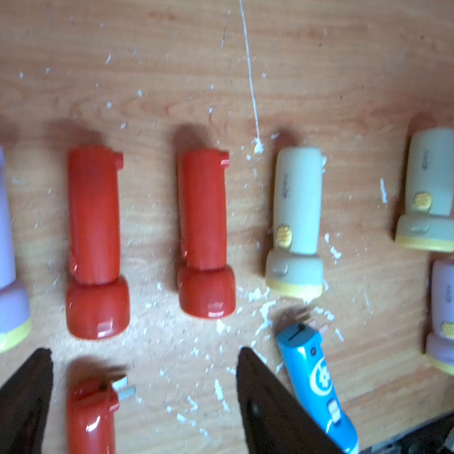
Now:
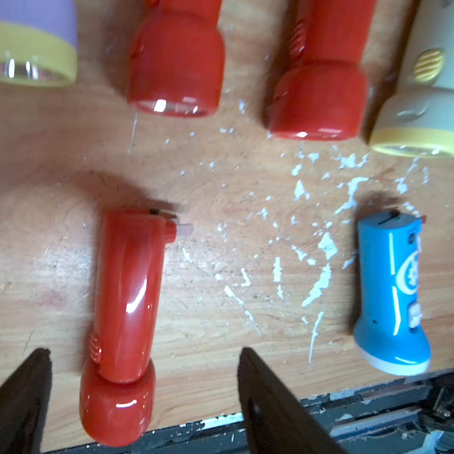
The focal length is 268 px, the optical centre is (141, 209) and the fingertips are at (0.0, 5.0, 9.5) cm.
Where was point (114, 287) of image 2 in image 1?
[78, 448]
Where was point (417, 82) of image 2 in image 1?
[281, 246]
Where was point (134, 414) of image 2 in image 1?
out of view
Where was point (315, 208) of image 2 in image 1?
[237, 335]
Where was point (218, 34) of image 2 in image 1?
[121, 281]
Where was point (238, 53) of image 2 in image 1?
[148, 254]
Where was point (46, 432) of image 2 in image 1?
out of view
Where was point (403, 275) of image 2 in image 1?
[315, 381]
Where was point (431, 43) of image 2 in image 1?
[282, 220]
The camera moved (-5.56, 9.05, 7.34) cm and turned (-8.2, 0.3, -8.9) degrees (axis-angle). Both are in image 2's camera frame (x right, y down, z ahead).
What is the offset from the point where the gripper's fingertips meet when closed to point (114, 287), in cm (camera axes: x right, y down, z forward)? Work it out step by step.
Match in image 1: (78, 448)
Lens distortion: small, but non-square pixels can throw off triangulation
Depth by eye ≈ 13.7 cm
Right of the camera ≈ -1.4 cm
Down from the camera ≈ 3.7 cm
From the fingertips = (right, down, depth) - fingertips = (-1.4, 3.7, 13.7) - (0.0, 5.0, 9.5) = (-1.4, -1.3, 4.2) cm
Is that point where the fingertips would close? no
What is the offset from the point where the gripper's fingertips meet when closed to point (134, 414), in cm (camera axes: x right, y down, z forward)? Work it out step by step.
Match in image 1: out of view, so can't triangulate
Depth by eye ≈ 15.2 cm
Right of the camera ≈ -0.4 cm
Down from the camera ≈ 10.9 cm
From the fingertips = (right, down, depth) - fingertips = (-0.4, 10.9, 15.2) - (0.0, 5.0, 9.5) = (-0.4, 5.9, 5.7) cm
Is that point where the fingertips would close? no
